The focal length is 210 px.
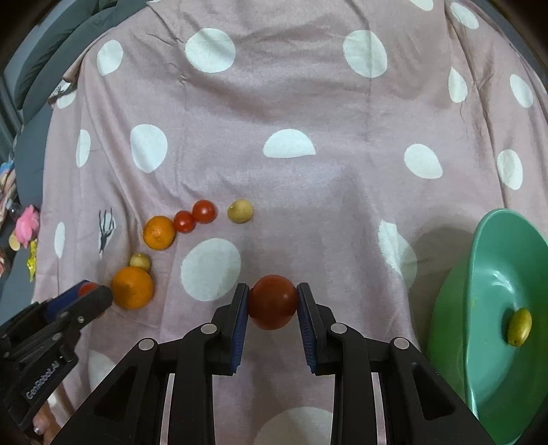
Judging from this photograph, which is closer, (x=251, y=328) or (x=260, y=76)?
(x=251, y=328)

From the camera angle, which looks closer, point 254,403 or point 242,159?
point 254,403

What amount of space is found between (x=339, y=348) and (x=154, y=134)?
0.304 m

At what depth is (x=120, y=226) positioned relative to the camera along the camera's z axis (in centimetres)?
20.5

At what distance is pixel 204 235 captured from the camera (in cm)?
23.1

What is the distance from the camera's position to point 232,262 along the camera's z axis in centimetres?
20.7

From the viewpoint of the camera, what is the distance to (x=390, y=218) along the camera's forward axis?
0.182 metres

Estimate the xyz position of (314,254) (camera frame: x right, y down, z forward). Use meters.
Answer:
(0.038, 0.018, 0.191)

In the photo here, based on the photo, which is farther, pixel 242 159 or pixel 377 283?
pixel 242 159

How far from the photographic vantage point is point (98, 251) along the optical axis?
22.9cm

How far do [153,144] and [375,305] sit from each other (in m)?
0.307

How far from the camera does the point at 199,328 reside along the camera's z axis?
76 mm

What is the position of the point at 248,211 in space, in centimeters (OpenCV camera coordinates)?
(-2.6, -2.4, 22.0)

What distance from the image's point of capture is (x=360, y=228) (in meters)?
0.174

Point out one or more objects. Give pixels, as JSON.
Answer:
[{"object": "yellow-green fruit", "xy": [519, 326]}, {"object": "tilted green bowl", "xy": [493, 274]}]

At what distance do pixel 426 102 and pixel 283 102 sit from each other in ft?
0.758

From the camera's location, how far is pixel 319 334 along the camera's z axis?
0.077 metres

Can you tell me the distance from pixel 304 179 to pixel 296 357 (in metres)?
0.176
